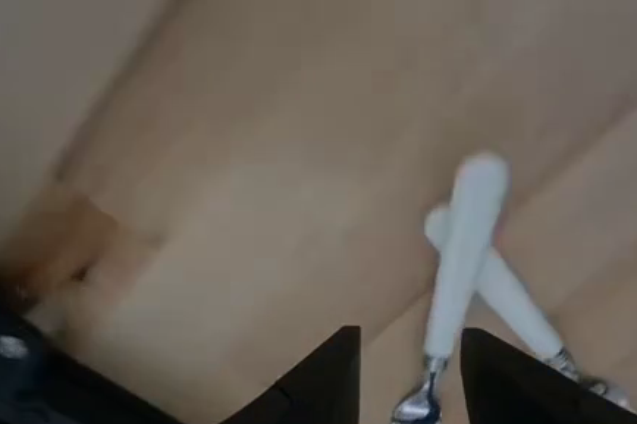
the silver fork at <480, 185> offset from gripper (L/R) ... Right by 3.0 cm.
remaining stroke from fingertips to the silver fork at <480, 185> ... 8.4 cm.
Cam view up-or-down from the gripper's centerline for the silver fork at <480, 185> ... Up.
